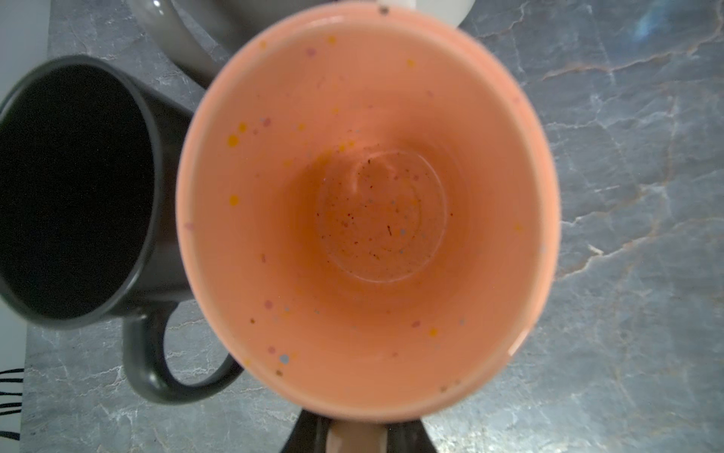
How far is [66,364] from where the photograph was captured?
20.4 centimetres

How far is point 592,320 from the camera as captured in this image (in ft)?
0.430

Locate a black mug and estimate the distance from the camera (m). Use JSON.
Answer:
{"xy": [74, 188], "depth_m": 0.109}

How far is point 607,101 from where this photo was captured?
0.134 metres

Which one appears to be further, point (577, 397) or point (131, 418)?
point (131, 418)

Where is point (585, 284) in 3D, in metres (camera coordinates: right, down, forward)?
(0.118, 0.026, 0.132)

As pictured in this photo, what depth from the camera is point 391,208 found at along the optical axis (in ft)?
0.421

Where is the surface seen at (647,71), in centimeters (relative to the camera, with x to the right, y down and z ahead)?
(14.9, -7.7, 13.1)

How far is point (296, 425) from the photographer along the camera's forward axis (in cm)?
6.3

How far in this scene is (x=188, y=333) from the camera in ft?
0.596

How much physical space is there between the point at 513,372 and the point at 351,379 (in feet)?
0.375

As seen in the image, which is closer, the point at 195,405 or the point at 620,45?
the point at 620,45

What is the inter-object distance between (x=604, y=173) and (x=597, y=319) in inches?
2.81

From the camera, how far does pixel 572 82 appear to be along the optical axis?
138 mm

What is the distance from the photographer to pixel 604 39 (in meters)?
0.136

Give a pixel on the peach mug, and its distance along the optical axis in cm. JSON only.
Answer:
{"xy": [368, 211], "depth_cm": 13.0}

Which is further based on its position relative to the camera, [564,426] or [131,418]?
[131,418]

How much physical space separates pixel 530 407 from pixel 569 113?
15.0 centimetres
